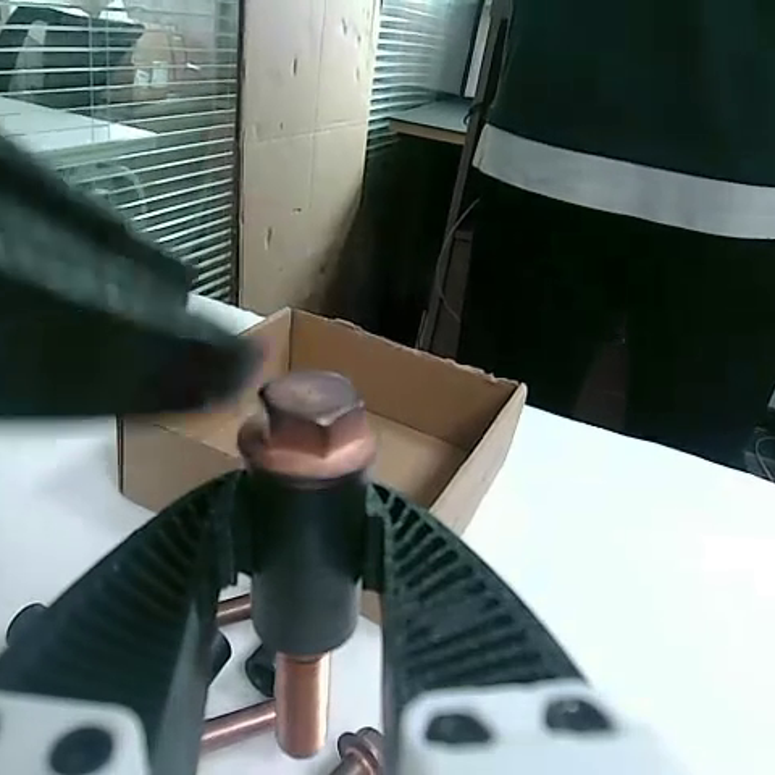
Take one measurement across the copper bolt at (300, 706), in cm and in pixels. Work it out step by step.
Actual span: about 1.0 cm
Edges: (276, 706), (326, 706)
Span in the image = 326 - 276 = 50 px
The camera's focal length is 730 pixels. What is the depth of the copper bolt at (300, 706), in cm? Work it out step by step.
Depth = focal length * actual span / span in the image = 730 * 1.0 / 50 = 14.6 cm
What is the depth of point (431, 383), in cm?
42.4
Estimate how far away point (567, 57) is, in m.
0.634
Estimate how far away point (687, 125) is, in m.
0.602
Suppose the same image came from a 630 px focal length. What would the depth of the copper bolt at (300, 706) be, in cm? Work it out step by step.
Depth = focal length * actual span / span in the image = 630 * 1.0 / 50 = 12.6 cm
